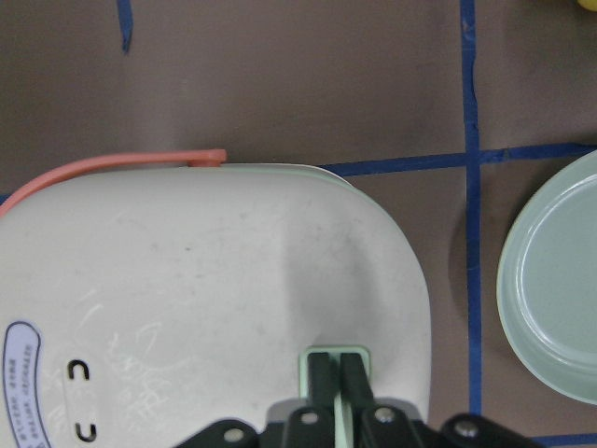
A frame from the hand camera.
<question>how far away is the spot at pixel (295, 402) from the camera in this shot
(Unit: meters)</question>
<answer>0.154 meters</answer>
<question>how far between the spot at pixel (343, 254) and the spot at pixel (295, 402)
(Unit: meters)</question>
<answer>0.056 meters</answer>
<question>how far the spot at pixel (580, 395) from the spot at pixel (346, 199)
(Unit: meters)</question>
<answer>0.295 meters</answer>
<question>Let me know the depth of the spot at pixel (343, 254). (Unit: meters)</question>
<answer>0.154 meters</answer>
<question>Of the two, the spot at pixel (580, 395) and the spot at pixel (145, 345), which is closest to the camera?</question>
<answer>The spot at pixel (145, 345)</answer>
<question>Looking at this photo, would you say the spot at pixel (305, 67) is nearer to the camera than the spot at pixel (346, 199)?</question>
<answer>No</answer>
